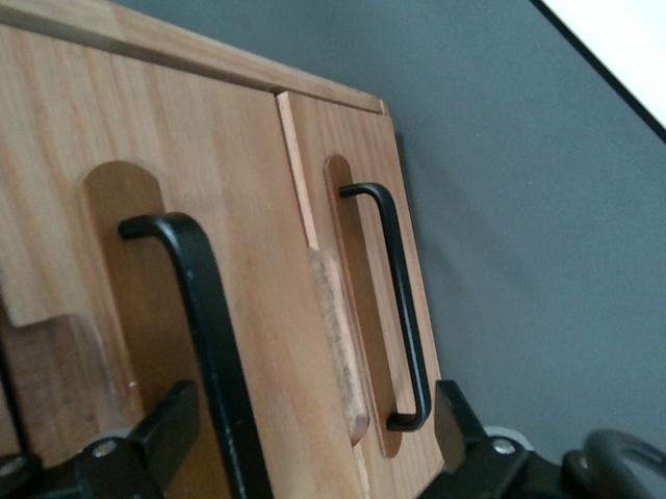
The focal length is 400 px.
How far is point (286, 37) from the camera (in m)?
0.419
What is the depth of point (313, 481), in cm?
20.6
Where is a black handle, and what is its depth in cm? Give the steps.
Position in the image: (185, 243)
Endpoints: (154, 216), (267, 472)
Size in the image = sqrt((267 - 154)^2 + (472 - 216)^2) = 280 px
Actual size ≈ 9.4 cm
Distance from the camera = focal length * actual size / size in the image = 400 * 9.4 / 280 = 13.4 cm
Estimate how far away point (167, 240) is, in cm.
12.2
